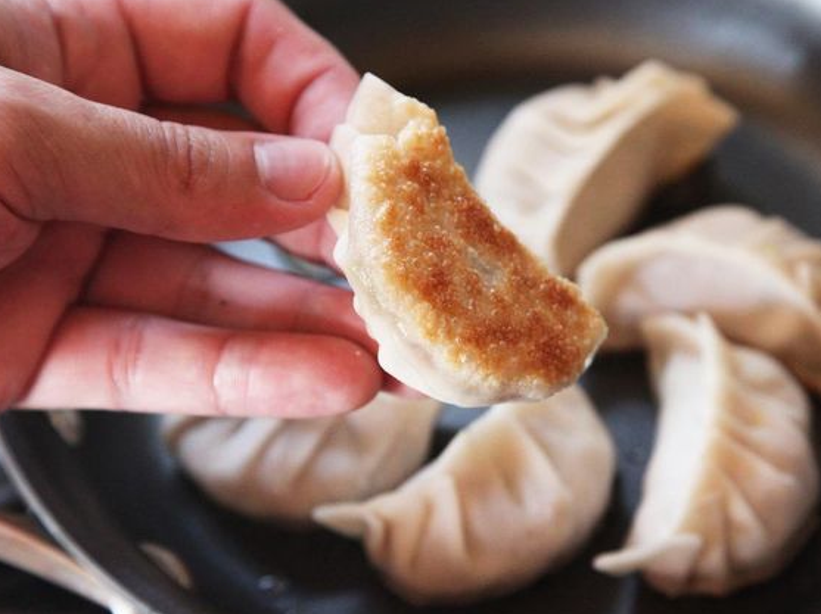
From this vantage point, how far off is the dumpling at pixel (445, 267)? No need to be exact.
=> It's roughly 33 centimetres from the lens.
